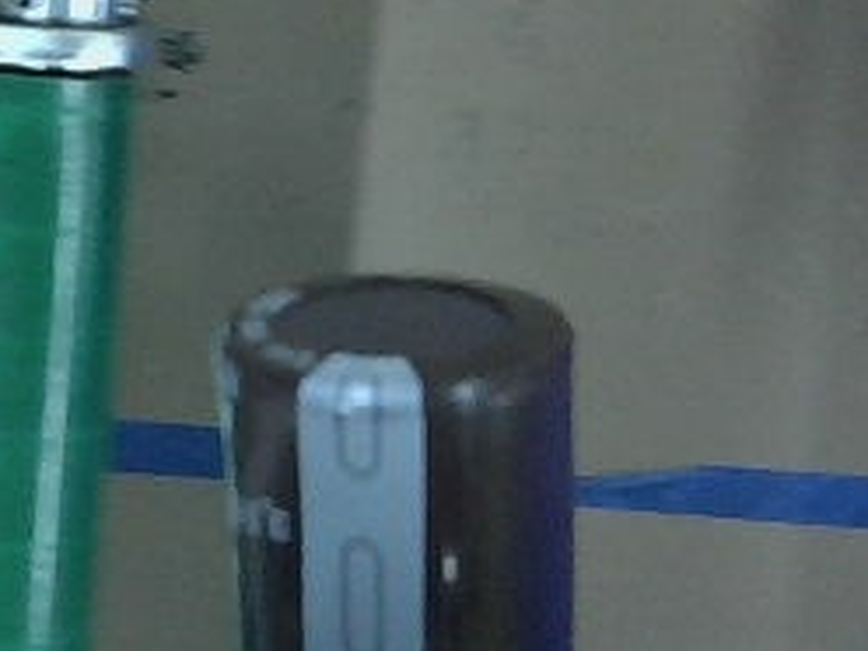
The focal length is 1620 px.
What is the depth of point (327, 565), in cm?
13.3
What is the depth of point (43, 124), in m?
0.21
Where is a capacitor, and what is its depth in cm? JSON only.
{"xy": [393, 407], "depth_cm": 12.9}
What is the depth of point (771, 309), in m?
0.29
